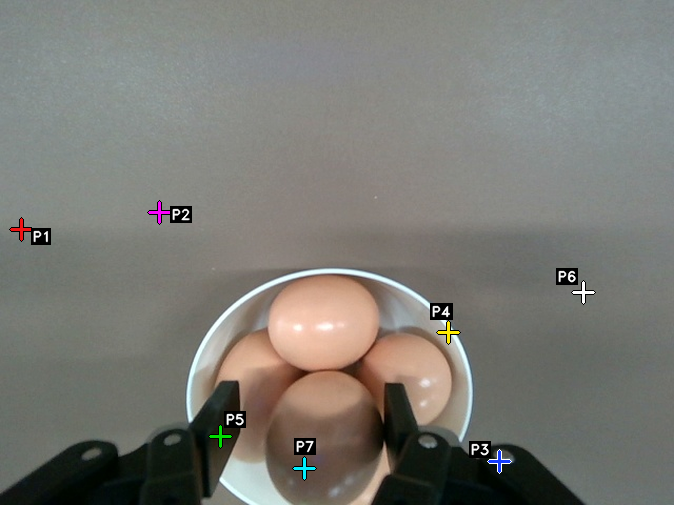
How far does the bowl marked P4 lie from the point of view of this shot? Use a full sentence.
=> Relative to the camera, the bowl marked P4 sits at a depth of 6.3 in.
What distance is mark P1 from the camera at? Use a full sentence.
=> Relative to the camera, mark P1 sits at a depth of 7.5 in.
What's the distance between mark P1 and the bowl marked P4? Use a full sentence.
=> The straight-line distance between mark P1 and the bowl marked P4 is 7.9 in.
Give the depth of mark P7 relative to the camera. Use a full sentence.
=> The camera is separated from mark P7 by 5.1 in.
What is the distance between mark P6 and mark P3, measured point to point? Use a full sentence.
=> Mark P6 and mark P3 sit about 5.7 in from each other.
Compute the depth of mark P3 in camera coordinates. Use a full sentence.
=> Mark P3 sits 4.0 in from the camera.
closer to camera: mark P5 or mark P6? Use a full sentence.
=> When mark P5 and mark P6 are compared by distance to the camera, the closer is mark P5.
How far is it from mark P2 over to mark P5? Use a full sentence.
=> From mark P2 to mark P5 it is 4.3 in.
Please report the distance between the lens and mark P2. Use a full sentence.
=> The distance between the lens and mark P2 is 7.6 in.
